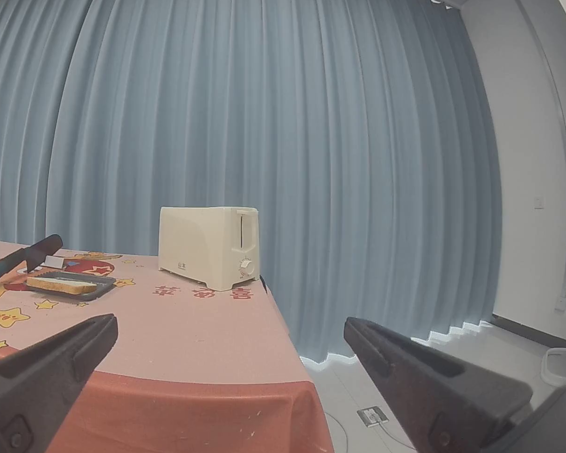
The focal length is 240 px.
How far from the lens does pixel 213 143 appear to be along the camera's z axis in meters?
1.180

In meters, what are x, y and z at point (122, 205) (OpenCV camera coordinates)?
(-0.831, -0.100, 1.084)

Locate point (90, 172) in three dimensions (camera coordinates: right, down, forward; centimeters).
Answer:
(-103.1, -27.9, 102.7)

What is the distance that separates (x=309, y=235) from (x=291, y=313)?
1.478 ft

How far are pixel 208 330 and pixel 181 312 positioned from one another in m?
0.070

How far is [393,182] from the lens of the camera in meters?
1.407

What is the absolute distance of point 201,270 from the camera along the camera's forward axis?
0.457 m

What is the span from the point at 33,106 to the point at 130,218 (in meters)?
1.010

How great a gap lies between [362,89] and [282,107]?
537 mm

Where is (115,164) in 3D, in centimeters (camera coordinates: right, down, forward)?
(-87.1, -31.7, 104.4)

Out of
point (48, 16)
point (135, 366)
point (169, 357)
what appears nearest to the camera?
point (135, 366)

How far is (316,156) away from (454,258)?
4.011 feet

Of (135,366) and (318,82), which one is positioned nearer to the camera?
(135,366)

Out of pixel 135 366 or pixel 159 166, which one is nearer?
pixel 135 366

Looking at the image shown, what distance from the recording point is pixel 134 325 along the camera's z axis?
0.271 m

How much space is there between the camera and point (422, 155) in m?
1.451

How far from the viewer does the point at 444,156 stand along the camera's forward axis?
150.0 centimetres

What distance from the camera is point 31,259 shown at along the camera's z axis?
1.130 feet

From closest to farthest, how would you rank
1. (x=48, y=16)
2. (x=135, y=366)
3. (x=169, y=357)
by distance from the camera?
1. (x=135, y=366)
2. (x=169, y=357)
3. (x=48, y=16)

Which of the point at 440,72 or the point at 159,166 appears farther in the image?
the point at 440,72

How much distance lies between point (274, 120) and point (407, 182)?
89.1 centimetres

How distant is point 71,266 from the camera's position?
45.6 centimetres

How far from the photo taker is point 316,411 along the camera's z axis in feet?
0.630
